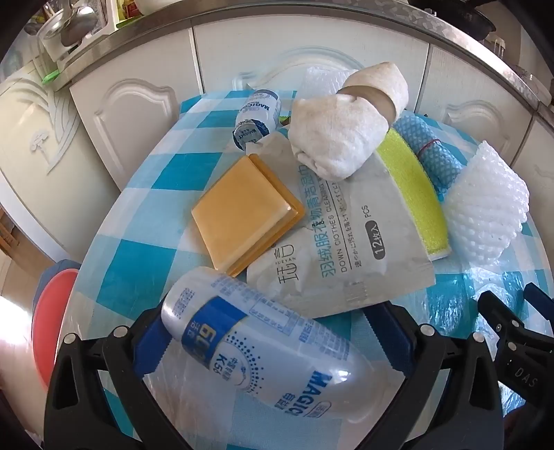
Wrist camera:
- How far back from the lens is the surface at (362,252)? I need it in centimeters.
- The camera is 8.5 centimeters from the surface at (362,252).
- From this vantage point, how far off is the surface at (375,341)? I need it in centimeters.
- Depth: 9.1 centimeters.
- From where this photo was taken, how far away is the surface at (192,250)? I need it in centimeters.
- I'd estimate 12.7 centimeters.
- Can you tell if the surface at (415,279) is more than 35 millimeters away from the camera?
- yes
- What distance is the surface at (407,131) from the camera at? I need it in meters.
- Roughly 0.171 meters.
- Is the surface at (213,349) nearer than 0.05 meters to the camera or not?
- no
